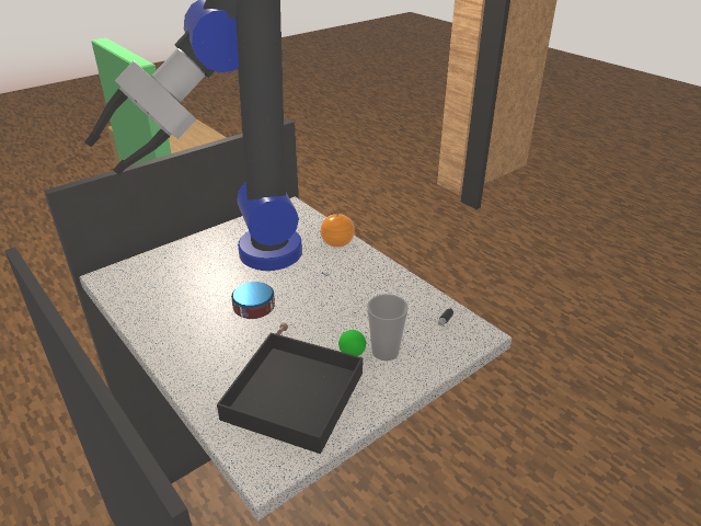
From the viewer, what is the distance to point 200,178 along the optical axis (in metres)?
1.385

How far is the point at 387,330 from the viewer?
103.7cm

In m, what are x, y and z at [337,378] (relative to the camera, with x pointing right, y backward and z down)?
(-0.022, -1.050, 0.202)

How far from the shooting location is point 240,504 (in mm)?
1739

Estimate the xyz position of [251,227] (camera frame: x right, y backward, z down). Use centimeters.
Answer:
(-20.7, -124.9, -7.4)

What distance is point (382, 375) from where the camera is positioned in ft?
3.479

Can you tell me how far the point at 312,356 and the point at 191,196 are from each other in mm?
537

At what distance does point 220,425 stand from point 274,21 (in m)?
0.702

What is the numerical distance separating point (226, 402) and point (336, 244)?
0.503m

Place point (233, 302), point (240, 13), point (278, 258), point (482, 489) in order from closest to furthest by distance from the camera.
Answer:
point (240, 13) → point (233, 302) → point (278, 258) → point (482, 489)

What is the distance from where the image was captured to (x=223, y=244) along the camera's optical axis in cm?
140.4

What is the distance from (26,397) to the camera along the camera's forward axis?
2.074 metres

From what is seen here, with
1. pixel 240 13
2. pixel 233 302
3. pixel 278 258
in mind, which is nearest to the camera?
pixel 240 13

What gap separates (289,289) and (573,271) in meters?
1.822

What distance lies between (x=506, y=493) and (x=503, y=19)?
6.334 ft

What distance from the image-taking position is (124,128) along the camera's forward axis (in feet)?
7.011

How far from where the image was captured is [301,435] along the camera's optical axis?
3.002ft

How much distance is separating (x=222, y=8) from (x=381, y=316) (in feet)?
2.015

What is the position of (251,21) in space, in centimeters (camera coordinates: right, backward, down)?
(-17.3, -104.9, -42.3)

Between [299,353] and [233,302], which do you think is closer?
[299,353]

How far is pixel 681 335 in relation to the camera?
2340 millimetres

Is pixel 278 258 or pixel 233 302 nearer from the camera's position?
pixel 233 302
